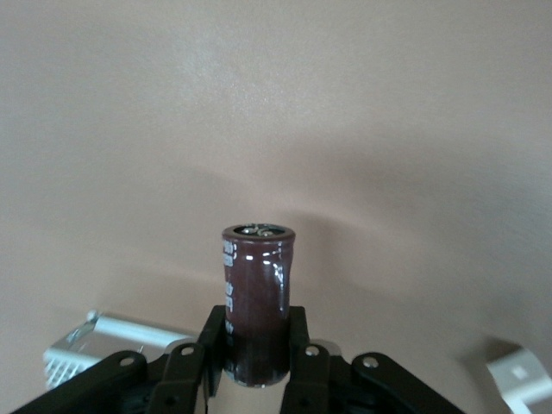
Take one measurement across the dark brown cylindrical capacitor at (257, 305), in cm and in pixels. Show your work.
Physical size ≈ 2.5 cm
Endpoints: (225, 305), (289, 305)
Size in pixels = 289 - 225 = 64 px
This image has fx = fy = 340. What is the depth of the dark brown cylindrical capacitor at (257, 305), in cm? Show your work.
Distance = focal length * physical size / size in pixels = 340 * 2.5 / 64 = 13.3 cm
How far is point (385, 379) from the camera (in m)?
0.101
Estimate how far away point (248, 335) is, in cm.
12.7
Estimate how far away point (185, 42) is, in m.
0.191
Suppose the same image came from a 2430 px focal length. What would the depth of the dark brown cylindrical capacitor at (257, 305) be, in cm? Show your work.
Distance = focal length * physical size / size in pixels = 2430 * 2.5 / 64 = 94.9 cm
